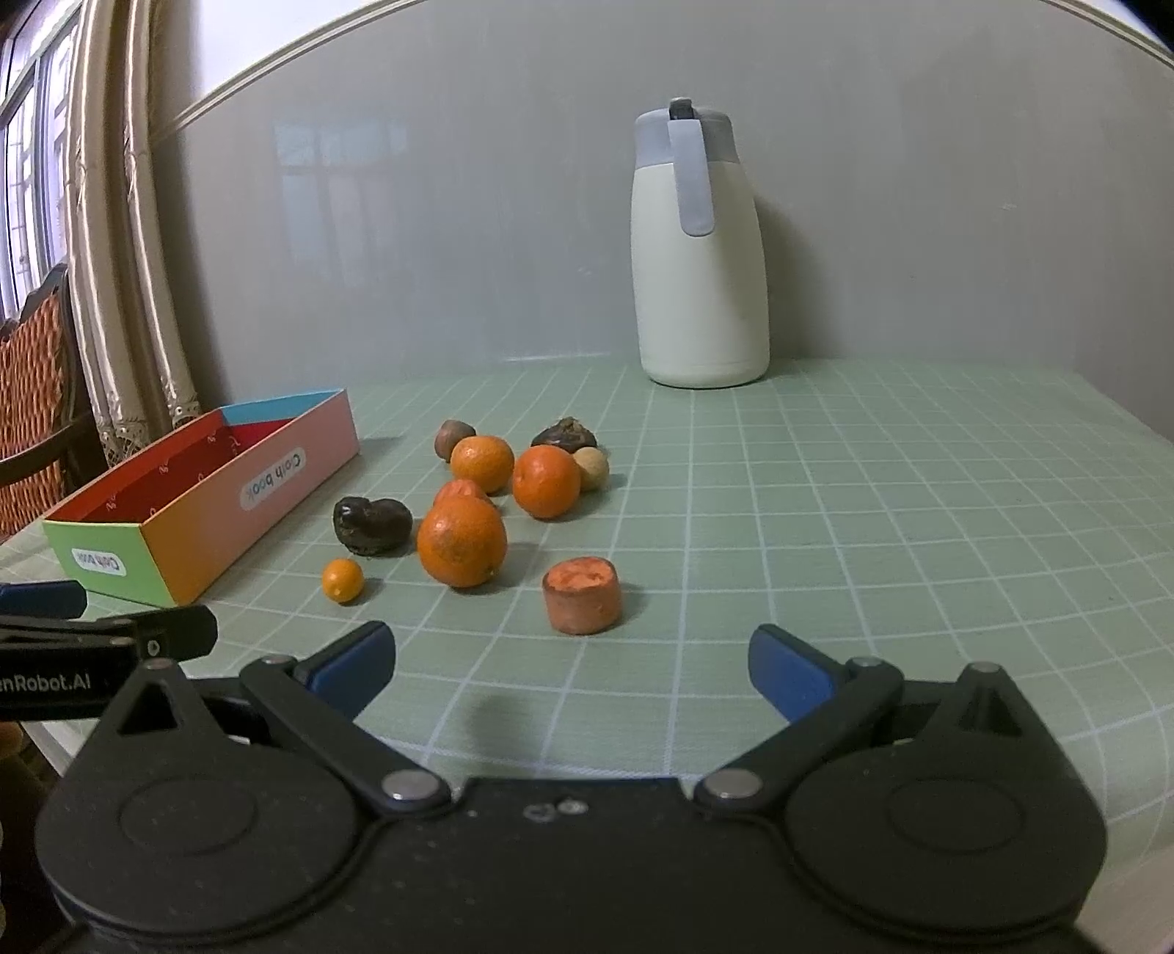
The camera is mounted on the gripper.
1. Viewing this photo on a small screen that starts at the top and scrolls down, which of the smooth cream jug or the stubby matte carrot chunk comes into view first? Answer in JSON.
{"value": "the smooth cream jug"}
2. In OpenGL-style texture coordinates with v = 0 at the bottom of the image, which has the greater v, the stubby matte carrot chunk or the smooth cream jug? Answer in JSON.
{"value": "the smooth cream jug"}
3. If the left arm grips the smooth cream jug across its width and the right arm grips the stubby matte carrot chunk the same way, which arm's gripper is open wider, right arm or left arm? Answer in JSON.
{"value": "left arm"}
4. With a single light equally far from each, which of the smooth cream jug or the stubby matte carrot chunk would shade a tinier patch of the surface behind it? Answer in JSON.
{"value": "the stubby matte carrot chunk"}
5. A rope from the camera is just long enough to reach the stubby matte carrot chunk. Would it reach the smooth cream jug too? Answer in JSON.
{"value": "no"}
